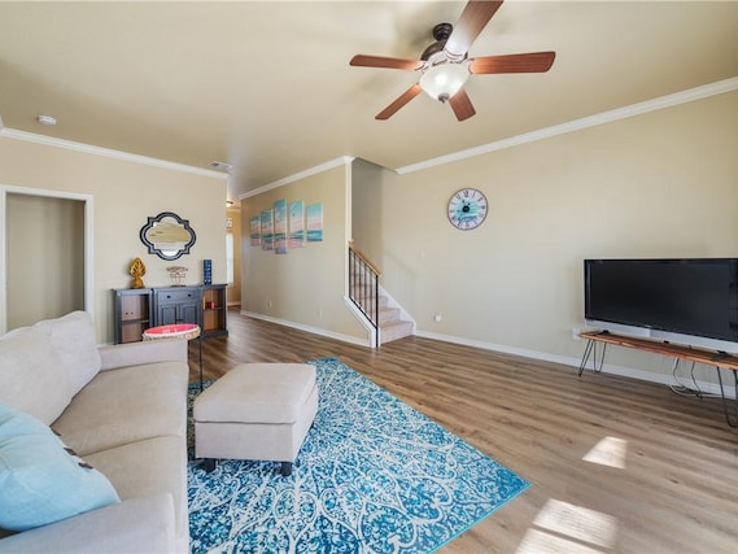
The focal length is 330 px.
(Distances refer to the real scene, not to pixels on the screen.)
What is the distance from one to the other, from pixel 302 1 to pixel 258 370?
233 cm

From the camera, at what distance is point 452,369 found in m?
3.70

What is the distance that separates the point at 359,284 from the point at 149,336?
332 centimetres

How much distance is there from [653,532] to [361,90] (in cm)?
343

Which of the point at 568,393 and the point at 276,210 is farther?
the point at 276,210

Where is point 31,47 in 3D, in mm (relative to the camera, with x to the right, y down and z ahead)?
(-2402, -1633, 2285)

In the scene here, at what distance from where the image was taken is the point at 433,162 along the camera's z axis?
16.6ft

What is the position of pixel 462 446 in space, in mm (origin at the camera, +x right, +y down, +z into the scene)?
(608, 1112, 2142)

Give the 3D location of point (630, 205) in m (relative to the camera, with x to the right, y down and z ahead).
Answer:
(2.69, -0.73, 3.40)

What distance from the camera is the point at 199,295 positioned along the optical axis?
16.2 ft

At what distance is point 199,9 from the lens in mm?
1973

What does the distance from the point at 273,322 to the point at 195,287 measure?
186 cm

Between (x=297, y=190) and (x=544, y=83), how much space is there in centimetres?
405

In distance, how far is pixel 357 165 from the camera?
6.27 m

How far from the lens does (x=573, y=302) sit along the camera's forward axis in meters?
3.80

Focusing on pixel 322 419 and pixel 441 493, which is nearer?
pixel 441 493

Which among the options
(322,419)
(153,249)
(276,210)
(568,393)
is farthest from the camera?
(276,210)

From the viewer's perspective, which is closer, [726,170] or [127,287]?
[726,170]

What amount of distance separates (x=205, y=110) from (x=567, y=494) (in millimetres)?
4159

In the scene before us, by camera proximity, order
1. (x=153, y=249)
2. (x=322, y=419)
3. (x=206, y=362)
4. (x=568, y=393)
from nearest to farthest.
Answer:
(x=322, y=419) → (x=568, y=393) → (x=206, y=362) → (x=153, y=249)

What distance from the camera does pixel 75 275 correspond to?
481cm

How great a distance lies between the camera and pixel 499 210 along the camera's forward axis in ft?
14.4

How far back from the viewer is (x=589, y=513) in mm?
1611
